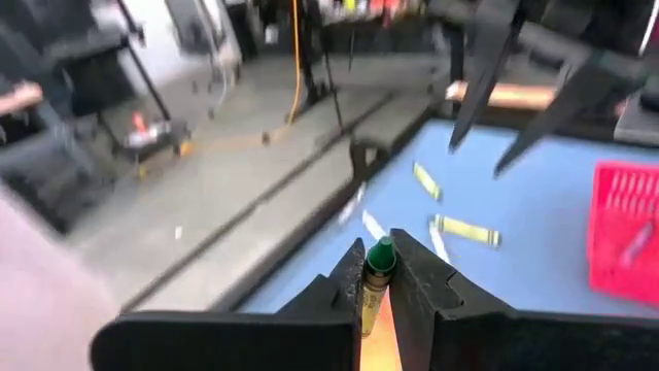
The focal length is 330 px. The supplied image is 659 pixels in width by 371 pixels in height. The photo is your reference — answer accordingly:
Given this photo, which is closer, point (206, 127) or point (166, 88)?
point (206, 127)

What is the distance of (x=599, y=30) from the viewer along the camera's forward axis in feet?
0.605

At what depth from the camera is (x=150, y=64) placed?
14.322ft

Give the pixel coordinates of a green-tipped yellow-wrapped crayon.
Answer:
(376, 270)

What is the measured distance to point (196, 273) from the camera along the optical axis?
1.642 metres

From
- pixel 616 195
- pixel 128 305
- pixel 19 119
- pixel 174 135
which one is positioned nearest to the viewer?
pixel 616 195

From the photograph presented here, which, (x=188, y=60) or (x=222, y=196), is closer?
(x=222, y=196)

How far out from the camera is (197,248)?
180.0 cm

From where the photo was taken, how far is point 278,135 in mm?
2737

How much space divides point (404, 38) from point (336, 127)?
1.344m

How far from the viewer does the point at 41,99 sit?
7.822 feet

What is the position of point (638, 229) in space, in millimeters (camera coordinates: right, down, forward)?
(327, 43, 353)

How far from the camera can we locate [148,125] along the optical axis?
3263 millimetres

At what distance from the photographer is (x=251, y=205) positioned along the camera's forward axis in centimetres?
202.3

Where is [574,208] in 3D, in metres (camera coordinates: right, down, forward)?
(0.290, 0.024, 0.396)

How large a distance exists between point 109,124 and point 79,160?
0.660 m

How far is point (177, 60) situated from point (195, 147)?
2.337 meters

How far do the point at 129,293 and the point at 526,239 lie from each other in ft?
5.976
